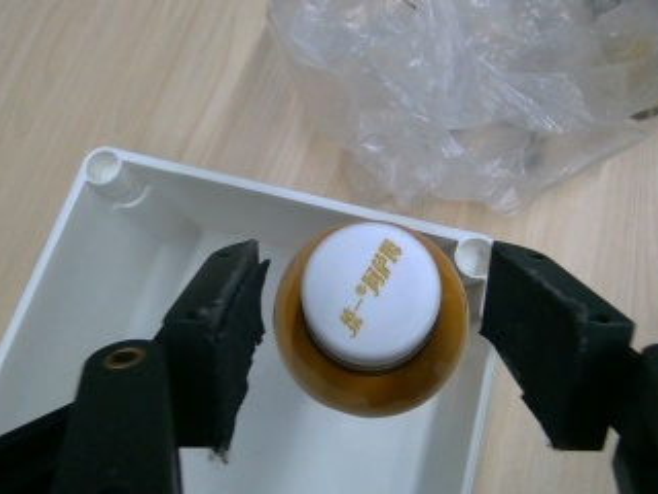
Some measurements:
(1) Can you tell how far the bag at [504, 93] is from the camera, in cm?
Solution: 22.6 cm
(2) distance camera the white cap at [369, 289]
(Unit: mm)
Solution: 86 mm
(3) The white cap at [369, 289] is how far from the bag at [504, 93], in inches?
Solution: 7.3 in
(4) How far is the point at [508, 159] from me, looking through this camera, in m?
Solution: 0.227 m
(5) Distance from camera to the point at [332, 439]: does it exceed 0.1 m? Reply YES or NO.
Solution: YES
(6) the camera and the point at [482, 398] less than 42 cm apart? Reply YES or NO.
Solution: YES
